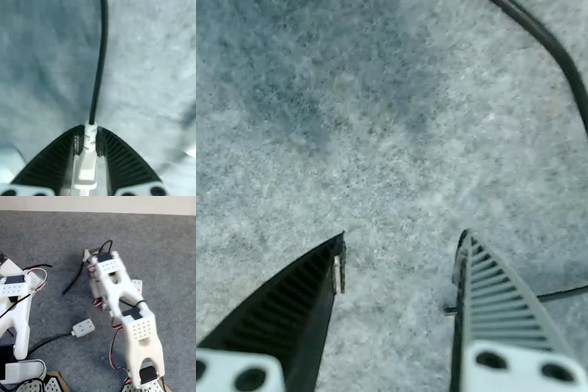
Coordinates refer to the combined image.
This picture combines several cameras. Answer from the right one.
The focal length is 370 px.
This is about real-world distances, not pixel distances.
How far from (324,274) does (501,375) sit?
5.7cm

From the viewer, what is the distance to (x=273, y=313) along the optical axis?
92 mm

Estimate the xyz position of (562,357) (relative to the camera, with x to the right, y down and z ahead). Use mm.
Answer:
(35, 33, 78)

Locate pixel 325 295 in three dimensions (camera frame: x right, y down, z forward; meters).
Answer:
(-0.020, 0.030, 0.111)

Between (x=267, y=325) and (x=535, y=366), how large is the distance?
6.0 cm

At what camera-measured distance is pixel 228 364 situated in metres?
0.072

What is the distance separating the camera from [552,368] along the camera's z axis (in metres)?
0.076

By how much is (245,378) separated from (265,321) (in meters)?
0.020

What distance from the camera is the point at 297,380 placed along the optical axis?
8.3 cm

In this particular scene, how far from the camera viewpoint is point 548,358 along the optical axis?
77 mm

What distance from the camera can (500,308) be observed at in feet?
0.306

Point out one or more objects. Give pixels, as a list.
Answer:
- loose black cable (560, 56)

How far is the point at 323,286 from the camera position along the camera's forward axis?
0.108 meters

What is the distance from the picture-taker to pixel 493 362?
7.7cm
